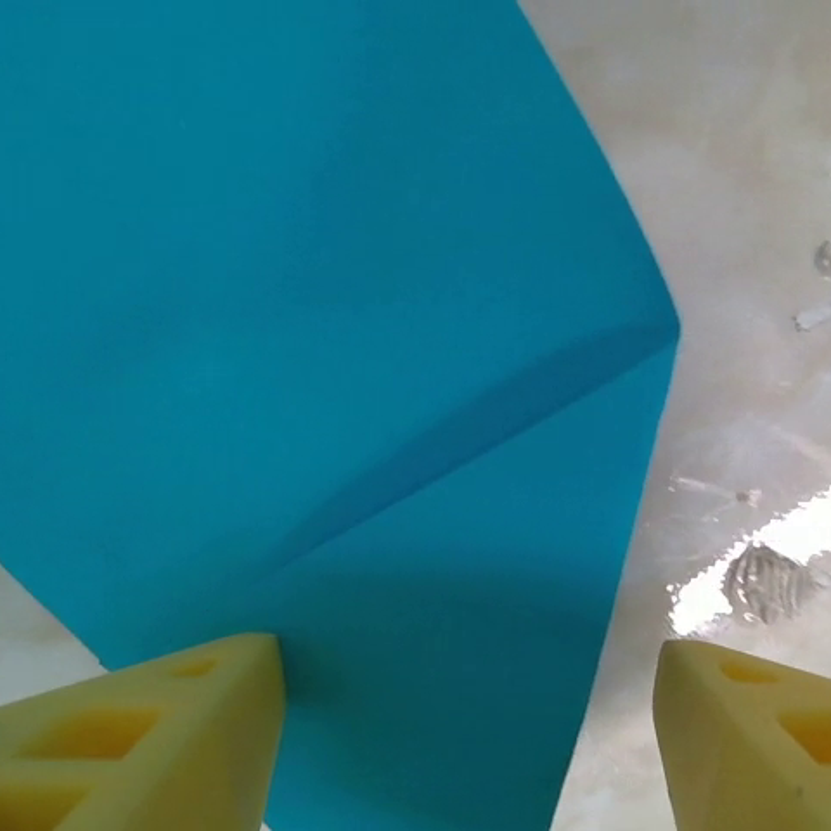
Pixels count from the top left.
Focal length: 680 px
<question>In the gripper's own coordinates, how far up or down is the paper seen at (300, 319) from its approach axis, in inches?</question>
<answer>It's 1.5 inches up in the gripper's frame.</answer>
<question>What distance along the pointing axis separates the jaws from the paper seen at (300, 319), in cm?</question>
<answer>I'd say 4.0 centimeters.</answer>
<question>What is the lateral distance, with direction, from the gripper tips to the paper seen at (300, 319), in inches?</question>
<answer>Approximately 1.1 inches left.</answer>
